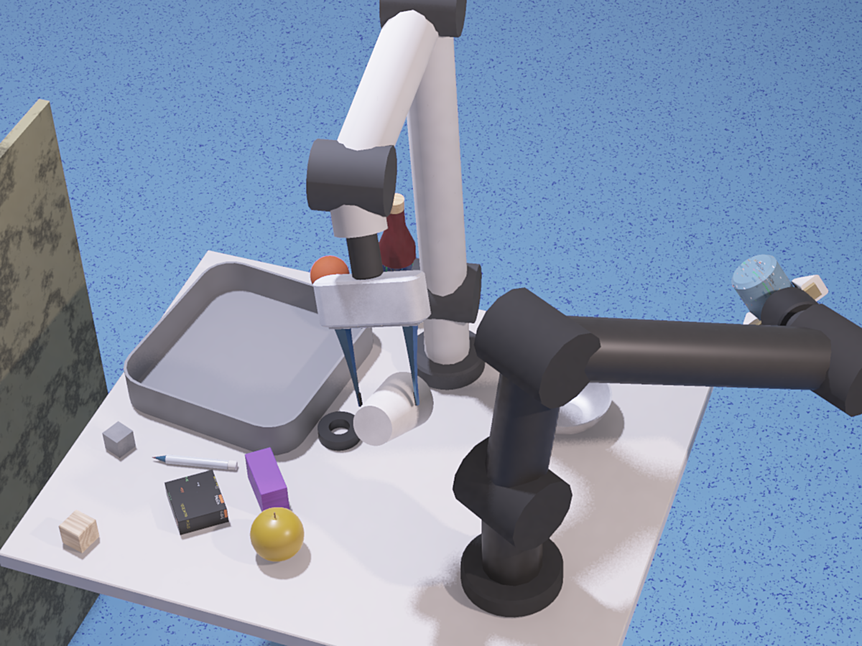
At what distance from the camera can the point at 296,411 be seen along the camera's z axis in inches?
112.41

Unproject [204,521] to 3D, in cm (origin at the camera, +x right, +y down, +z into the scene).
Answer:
(-32.7, 28.7, 267.5)

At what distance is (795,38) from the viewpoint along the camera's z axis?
5075mm

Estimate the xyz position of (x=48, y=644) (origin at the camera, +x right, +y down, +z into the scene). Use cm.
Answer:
(-72.4, 60.9, 350.7)

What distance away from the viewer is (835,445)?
154.76 inches

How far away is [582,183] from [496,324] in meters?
2.350

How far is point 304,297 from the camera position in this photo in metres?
3.011

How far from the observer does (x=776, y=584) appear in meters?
3.654

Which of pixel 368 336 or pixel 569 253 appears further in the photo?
pixel 569 253

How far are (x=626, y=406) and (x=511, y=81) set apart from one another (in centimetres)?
225.2

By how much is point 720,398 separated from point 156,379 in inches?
61.11

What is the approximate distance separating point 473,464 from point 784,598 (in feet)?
4.515

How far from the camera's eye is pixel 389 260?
9.580 ft

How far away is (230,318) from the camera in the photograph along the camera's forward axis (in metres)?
3.020

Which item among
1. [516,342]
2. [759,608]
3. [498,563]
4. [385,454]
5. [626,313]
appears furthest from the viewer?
[626,313]

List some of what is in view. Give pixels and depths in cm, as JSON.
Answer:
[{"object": "bin", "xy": [243, 359], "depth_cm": 294.5}, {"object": "cup", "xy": [393, 410], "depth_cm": 237.6}]

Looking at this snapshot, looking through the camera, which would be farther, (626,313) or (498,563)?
(626,313)

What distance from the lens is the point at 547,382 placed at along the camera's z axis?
228.5 centimetres
